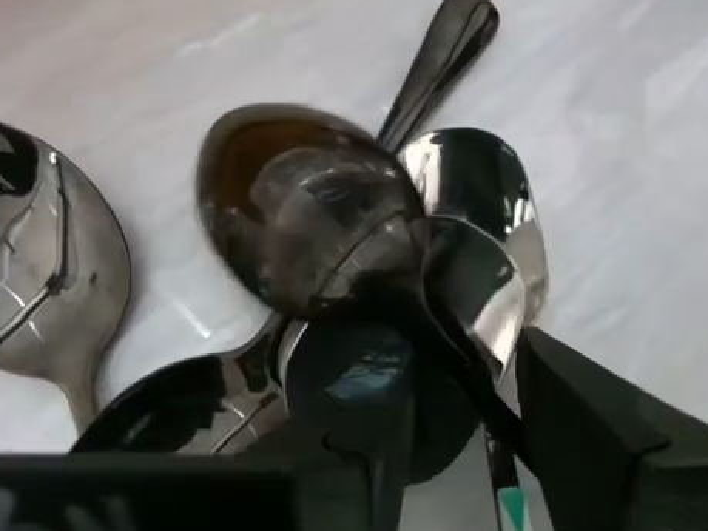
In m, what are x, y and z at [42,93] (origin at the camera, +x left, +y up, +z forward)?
(0.085, 0.047, 0.146)

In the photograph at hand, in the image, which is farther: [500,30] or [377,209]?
[500,30]

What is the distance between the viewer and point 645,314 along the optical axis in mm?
125

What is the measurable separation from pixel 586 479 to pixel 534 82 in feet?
0.394

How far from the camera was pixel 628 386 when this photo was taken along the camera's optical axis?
7.0cm

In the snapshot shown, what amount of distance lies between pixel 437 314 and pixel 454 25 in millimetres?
93

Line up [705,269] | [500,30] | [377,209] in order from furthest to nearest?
1. [500,30]
2. [705,269]
3. [377,209]

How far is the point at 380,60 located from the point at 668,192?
0.094 meters

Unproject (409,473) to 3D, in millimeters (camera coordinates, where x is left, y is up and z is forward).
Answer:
(-12, -44, 104)

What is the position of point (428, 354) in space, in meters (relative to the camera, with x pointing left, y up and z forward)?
(-0.015, -0.018, 0.100)

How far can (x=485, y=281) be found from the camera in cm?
10.2

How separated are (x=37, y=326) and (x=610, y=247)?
14.1cm

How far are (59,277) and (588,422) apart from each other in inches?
4.37

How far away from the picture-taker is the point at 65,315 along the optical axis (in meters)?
0.117

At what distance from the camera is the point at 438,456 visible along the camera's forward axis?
0.339 ft

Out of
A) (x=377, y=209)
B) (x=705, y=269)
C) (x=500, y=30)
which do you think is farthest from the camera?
(x=500, y=30)

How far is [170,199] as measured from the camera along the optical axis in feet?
0.448

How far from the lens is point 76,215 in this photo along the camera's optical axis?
11.9 centimetres

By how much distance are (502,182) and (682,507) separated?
8.0 centimetres

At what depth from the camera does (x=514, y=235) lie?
0.110 m

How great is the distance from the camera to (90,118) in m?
0.144

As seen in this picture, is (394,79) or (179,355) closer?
(179,355)

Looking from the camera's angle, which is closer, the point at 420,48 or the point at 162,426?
the point at 162,426
